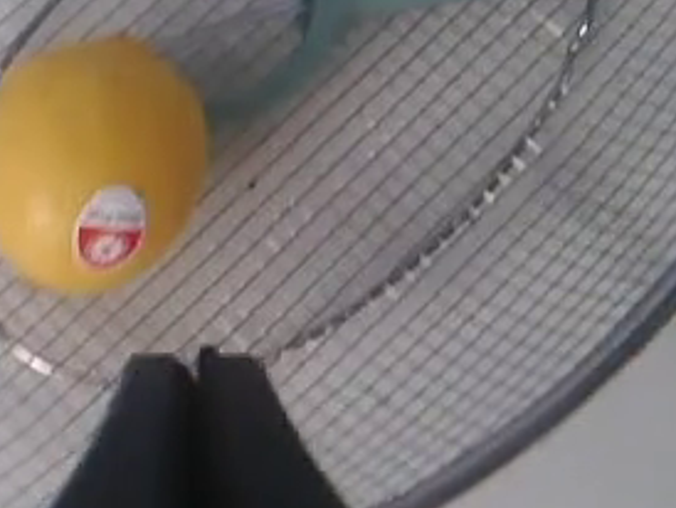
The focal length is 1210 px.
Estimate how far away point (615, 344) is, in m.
0.263
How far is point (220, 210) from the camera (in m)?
0.331
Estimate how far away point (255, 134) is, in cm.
33.6
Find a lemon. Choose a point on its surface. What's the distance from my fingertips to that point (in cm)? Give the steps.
Where the fingertips would meet: pixel (193, 444), depth ~ 12.0 cm
Lemon: pixel (90, 151), depth ~ 28.4 cm
Ahead = object depth - fingertip depth = 28.4 - 12.0 = 16.4 cm
Right of the fingertips ~ -2.2 cm
Down from the fingertips ~ -2.5 cm
Straight-line distance = sqrt(ahead**2 + right**2 + down**2) = sqrt(16.4**2 + (-2.2)**2 + (-2.5)**2) = 16.7 cm
